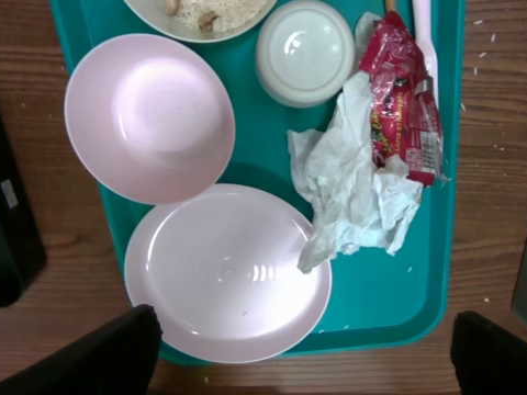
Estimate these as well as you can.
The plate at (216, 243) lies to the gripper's left.
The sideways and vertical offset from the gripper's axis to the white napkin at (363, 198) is 5 centimetres to the right and 5 centimetres down.
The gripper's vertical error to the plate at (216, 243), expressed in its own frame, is 11 centimetres down.
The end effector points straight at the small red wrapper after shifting 8 centimetres to the right and 1 centimetre up.
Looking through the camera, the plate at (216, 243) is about 33 centimetres away.
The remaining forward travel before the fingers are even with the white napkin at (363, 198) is 18 centimetres.
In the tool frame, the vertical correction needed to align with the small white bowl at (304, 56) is 6 centimetres up.
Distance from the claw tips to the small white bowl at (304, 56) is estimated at 16 centimetres.
